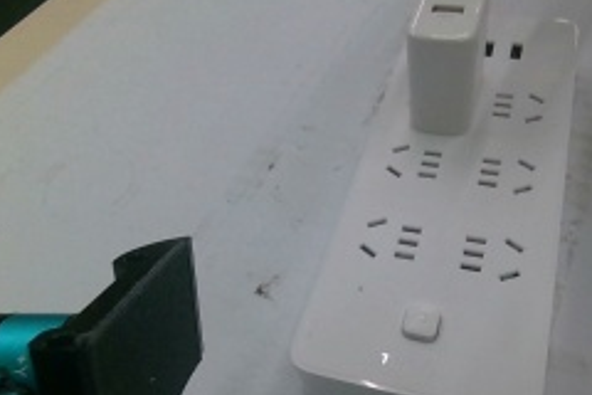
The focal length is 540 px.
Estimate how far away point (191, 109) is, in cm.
31.6
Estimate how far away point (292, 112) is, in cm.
30.4
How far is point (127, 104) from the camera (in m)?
0.325
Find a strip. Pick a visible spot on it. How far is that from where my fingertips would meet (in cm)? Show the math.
Where the fingertips would meet: pixel (401, 297), depth ~ 11.4 cm
Strip: pixel (450, 287), depth ~ 19.5 cm
Forward = object depth - fingertip depth = 19.5 - 11.4 = 8.1 cm
Right of the fingertips ~ 2.5 cm
Down from the fingertips ~ 0.2 cm
Total distance = sqrt(forward**2 + right**2 + down**2) = sqrt(8.1**2 + 2.5**2 + 0.2**2) = 8.5 cm
